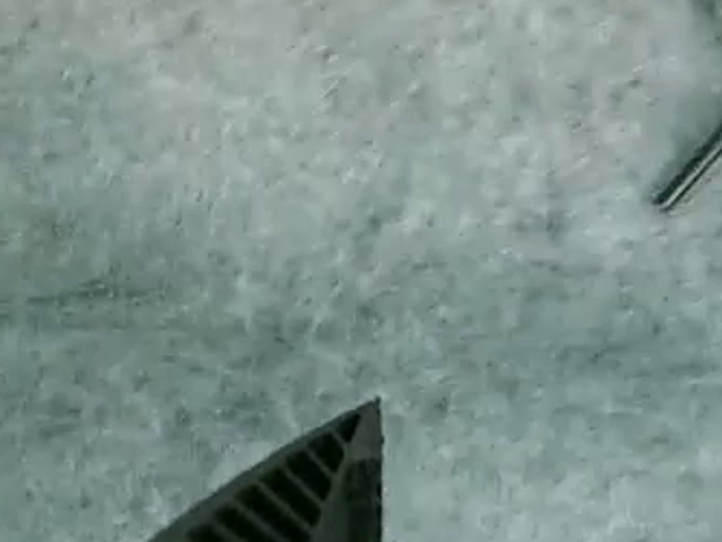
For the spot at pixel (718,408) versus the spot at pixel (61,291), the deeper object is the spot at pixel (61,291).
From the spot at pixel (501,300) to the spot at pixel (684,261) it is 1.3 inches.
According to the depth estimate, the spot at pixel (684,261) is 6.9 inches from the camera.
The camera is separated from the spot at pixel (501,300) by 7.2 inches.
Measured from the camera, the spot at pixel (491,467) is 7.0 inches away.
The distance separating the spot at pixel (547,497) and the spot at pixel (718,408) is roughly 1.3 inches.
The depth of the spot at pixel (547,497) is 6.8 inches.
